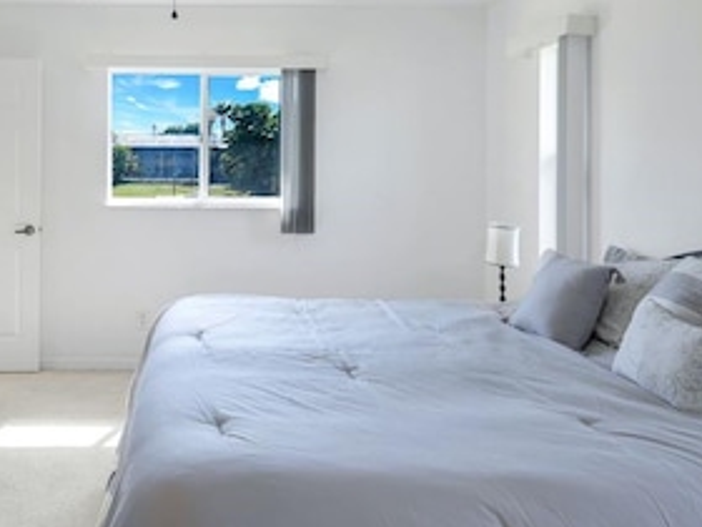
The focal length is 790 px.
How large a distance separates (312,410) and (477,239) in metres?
3.58

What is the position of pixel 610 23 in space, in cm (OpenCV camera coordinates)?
(120, -115, 399)

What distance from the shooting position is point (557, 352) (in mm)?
2989

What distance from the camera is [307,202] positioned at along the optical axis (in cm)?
524

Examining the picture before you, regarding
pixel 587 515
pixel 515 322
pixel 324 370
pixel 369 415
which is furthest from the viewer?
pixel 515 322

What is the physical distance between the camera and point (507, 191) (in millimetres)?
5242

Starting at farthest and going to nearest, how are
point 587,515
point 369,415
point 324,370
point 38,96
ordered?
point 38,96 → point 324,370 → point 369,415 → point 587,515

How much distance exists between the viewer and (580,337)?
3172 millimetres

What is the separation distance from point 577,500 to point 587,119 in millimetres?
2799

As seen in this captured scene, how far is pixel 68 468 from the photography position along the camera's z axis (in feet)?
11.3

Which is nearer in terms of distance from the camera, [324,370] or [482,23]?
[324,370]

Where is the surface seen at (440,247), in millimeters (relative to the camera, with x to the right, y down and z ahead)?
(554, -127, 5542)

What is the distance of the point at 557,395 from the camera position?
8.08ft

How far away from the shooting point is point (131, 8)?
484 cm

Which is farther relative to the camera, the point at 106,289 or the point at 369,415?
the point at 106,289

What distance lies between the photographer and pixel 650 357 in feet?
8.56

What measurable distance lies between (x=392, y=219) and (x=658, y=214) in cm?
201

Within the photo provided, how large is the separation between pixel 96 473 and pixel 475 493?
2.19 metres

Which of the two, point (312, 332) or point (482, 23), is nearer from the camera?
point (312, 332)

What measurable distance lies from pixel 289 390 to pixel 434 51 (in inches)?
142

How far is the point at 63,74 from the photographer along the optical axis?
4.82 m

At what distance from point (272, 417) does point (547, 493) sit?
65 cm

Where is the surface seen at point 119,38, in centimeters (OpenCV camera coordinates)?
(-151, -147, 487)
